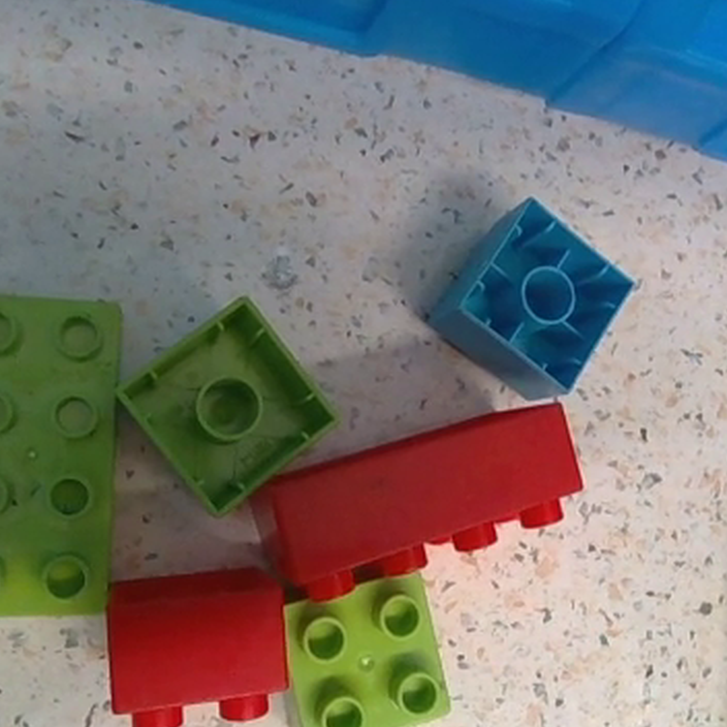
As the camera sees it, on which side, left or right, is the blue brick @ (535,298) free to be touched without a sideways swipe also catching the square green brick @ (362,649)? Right.
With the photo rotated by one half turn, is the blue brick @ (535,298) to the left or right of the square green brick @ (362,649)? Left.
